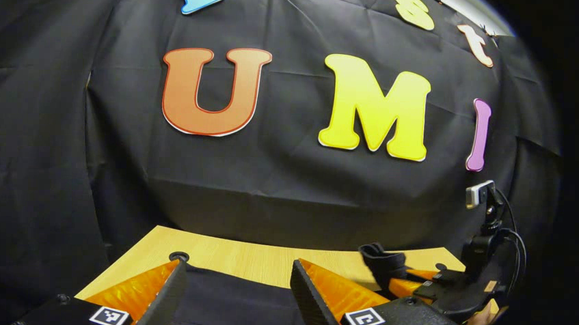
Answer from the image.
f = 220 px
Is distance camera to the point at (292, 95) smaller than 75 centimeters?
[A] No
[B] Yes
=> B
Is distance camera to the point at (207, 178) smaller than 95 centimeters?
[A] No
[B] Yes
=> B
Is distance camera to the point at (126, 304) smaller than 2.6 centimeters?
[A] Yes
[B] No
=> B
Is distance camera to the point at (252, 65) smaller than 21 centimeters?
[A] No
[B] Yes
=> A
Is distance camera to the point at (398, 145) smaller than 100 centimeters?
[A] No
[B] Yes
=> B
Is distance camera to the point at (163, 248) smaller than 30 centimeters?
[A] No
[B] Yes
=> A
